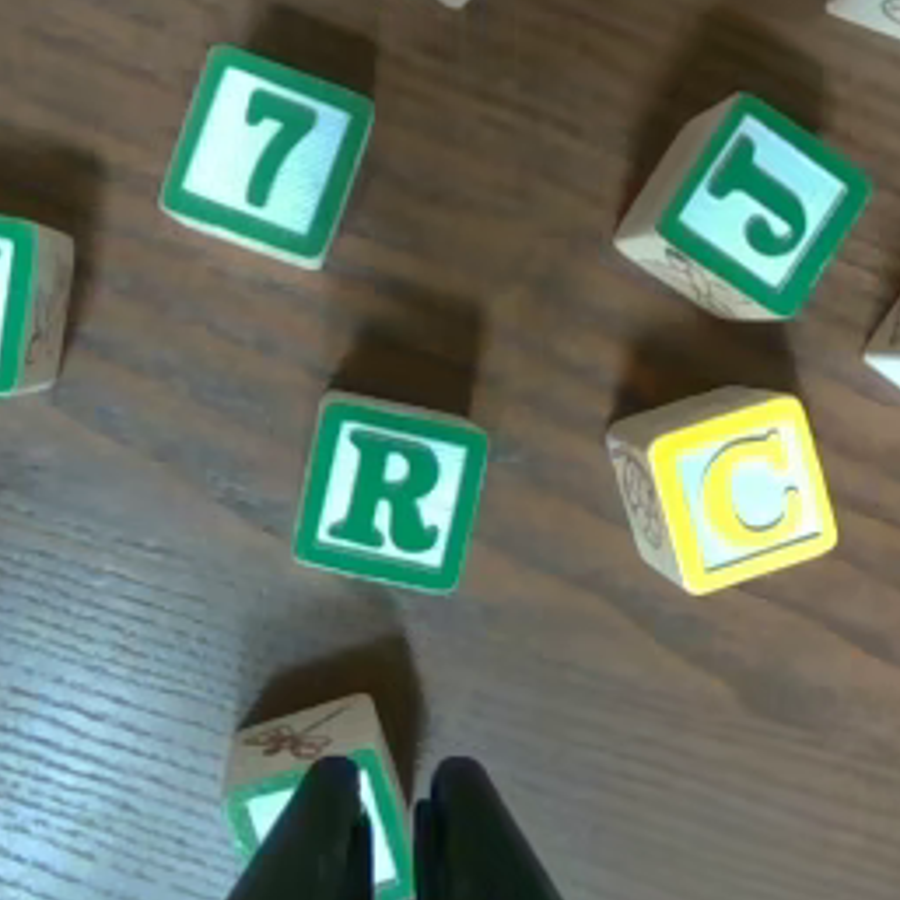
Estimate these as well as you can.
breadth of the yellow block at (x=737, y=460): 3 centimeters
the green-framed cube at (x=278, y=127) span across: 3 centimeters
